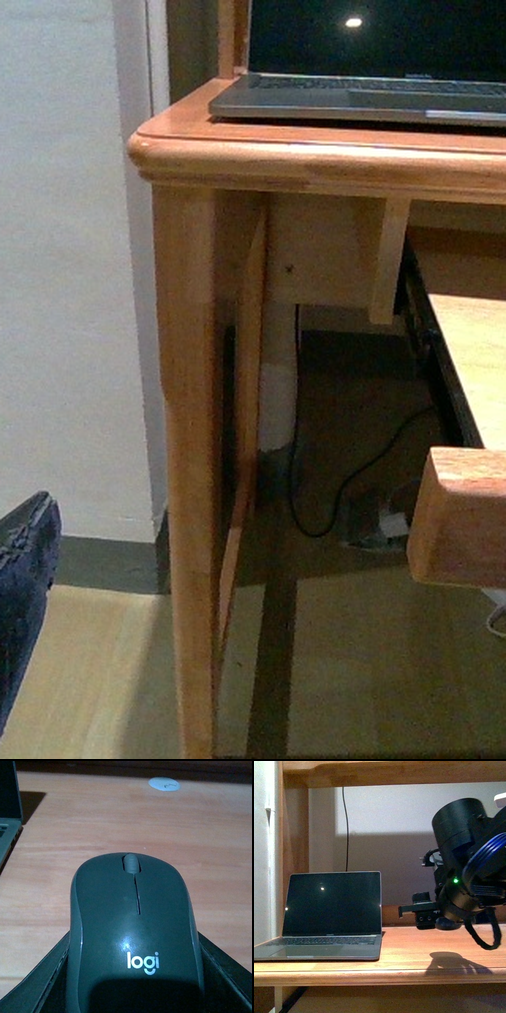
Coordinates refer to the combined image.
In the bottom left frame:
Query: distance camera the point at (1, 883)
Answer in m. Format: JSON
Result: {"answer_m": 0.222}
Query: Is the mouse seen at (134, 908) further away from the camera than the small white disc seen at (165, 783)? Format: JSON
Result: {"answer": false}
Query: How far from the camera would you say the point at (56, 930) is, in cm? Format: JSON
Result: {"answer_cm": 19.2}
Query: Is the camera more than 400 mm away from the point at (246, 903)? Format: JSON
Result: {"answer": false}
